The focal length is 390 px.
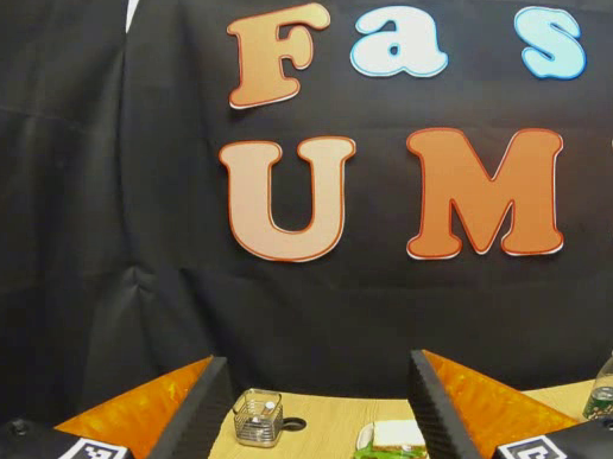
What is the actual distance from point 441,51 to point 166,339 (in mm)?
992

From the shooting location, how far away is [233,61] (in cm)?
82.0

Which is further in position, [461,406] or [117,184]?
[117,184]

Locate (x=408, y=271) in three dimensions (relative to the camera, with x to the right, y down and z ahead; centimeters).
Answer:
(20.4, 9.8, 74.6)

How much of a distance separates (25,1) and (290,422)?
108.9 cm

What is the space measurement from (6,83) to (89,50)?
275 mm

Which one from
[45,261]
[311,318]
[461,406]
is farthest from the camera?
[311,318]

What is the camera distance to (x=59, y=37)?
0.61 metres

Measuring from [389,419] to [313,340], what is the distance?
26.0 cm

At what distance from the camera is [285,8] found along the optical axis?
0.79 meters

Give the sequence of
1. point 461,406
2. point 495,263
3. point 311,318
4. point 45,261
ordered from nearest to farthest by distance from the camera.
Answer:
1. point 461,406
2. point 45,261
3. point 495,263
4. point 311,318

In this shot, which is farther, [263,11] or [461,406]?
[263,11]

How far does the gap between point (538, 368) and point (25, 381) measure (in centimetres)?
106.0

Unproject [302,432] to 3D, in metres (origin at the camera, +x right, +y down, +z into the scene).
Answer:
(-0.009, 0.412, 0.587)

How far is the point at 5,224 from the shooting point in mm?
526

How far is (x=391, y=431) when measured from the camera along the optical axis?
1.717 feet

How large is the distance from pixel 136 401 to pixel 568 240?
2.744 ft

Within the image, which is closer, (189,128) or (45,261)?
(45,261)

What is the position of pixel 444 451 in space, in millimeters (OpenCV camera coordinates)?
(39, 74, 87)

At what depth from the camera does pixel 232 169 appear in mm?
824

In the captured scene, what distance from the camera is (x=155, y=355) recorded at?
85.6 centimetres

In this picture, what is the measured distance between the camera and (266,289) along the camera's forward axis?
2.667 feet

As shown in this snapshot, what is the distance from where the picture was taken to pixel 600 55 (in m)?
0.61
